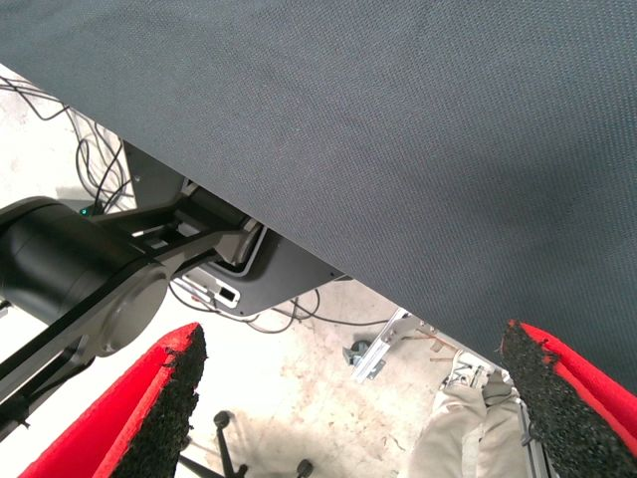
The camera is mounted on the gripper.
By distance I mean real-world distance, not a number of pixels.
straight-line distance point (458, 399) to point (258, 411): 33.5in
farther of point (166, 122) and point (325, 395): point (325, 395)
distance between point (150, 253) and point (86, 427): 19.5in
